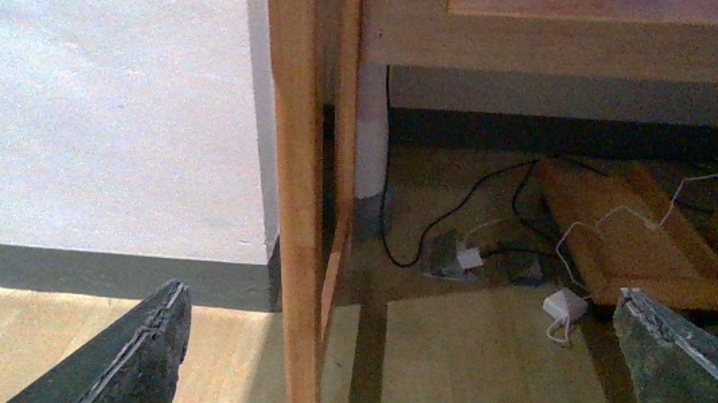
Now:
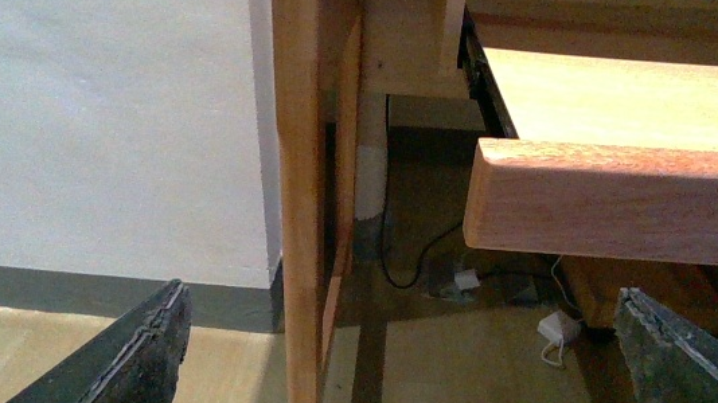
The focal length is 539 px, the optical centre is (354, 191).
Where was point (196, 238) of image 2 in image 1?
[192, 212]
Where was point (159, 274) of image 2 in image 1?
[153, 250]
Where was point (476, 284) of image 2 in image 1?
[479, 262]
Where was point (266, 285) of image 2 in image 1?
[264, 261]
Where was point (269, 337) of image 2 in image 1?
[267, 316]
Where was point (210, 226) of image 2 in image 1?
[206, 199]
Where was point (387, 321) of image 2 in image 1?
[388, 300]
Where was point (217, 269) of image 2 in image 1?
[213, 244]
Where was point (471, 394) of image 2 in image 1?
[474, 372]
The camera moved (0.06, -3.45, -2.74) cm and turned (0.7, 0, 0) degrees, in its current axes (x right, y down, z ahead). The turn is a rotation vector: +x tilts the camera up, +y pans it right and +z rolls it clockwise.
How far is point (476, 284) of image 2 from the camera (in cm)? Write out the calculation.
Match in image 1: (479, 262)
Lens distortion: small
Without the rotation = (479, 262) rotated by (-0.7, 0, 0) degrees = (479, 269)
Disparity in y = 269 - 284 = -15 px
Pixels from centre = 269 - 191 = 78 px
Depth = (focal length × move down - pixels from centre × move ahead) / disparity = (539 × (-3.45) - 78 × (-2.74)) / (-15) = (-1859.55 - (-213.72)) / (-15) = -1645.83 / (-15) = 109.7 cm
